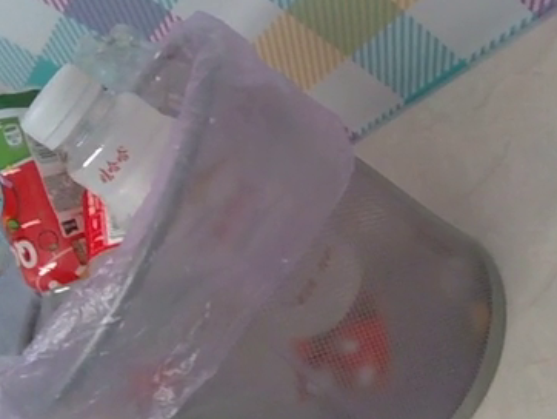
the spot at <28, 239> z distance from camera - 39.0 centimetres
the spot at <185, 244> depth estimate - 28.8 centimetres
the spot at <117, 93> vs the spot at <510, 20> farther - The spot at <510, 20>
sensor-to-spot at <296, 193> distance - 32.0 centimetres
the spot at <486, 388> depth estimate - 42.2 centimetres
